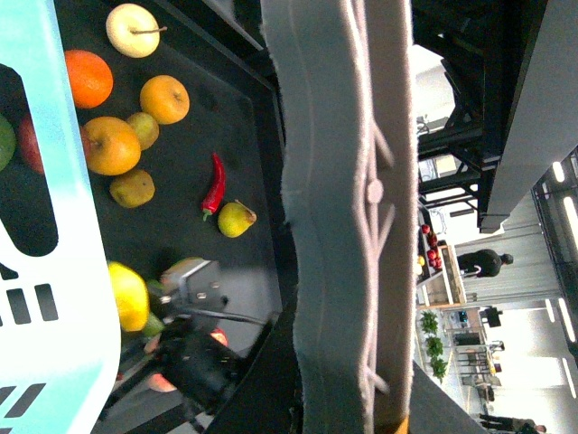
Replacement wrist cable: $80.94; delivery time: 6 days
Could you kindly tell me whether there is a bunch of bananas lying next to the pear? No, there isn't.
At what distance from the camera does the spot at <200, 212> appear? 71.4 cm
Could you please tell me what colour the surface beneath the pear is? Dark grey or black
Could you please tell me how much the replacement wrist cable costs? The replacement wrist cable costs $80.94.
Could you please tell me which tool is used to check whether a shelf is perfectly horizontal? A spirit level
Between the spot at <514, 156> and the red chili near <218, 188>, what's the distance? 56.0 cm
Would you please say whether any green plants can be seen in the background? Yes, there are some green plants in the background.
